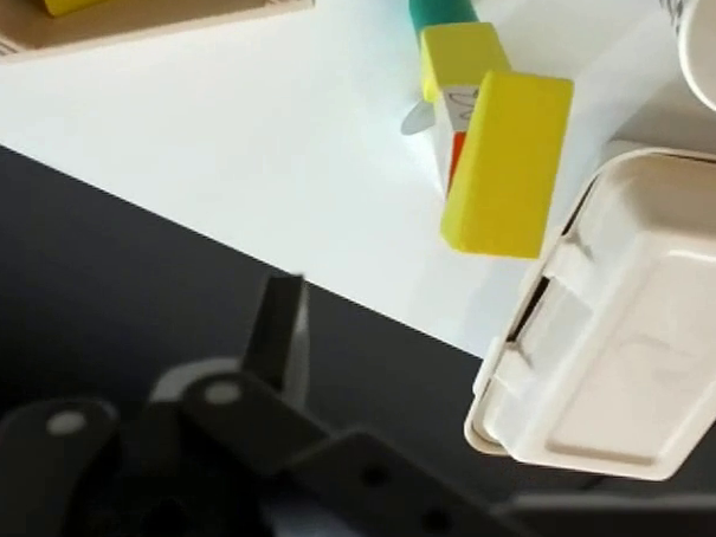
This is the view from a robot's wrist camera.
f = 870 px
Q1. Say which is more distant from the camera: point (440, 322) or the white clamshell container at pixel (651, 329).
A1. point (440, 322)

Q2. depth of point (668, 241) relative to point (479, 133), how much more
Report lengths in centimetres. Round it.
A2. 16

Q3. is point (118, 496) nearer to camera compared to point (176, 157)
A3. Yes

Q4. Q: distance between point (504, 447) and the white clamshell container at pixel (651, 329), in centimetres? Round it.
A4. 13

